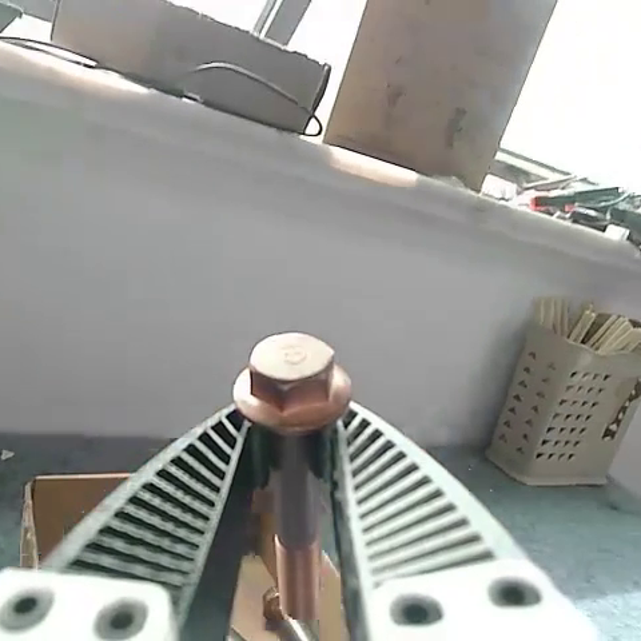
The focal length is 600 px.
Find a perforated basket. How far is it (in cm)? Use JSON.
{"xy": [572, 402], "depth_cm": 61.2}
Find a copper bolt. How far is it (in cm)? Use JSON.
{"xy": [294, 381], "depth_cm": 11.1}
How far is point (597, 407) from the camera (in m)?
0.63
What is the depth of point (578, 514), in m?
0.60
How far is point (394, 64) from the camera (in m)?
0.51
